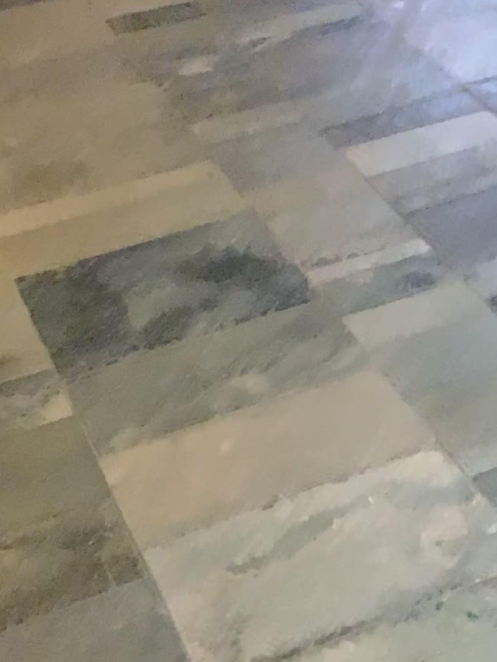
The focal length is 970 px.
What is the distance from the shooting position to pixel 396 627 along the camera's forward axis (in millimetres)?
1536

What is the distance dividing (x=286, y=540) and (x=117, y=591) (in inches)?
11.9

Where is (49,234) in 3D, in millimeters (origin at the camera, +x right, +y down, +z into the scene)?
(-469, -225, 2275)

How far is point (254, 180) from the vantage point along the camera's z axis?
2.44 meters

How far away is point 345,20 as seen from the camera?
310 cm

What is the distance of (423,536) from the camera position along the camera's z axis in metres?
1.67

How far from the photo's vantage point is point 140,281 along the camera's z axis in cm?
215

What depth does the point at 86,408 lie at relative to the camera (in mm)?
1865

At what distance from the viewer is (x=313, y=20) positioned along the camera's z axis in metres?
3.09

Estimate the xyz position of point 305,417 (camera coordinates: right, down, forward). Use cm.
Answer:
(11, 17, 186)

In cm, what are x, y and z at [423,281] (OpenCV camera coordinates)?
(38, -11, 218)

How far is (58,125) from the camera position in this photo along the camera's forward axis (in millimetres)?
2613

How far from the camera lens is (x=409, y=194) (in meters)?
2.41

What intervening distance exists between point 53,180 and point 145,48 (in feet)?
2.37

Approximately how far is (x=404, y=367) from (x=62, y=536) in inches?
30.0
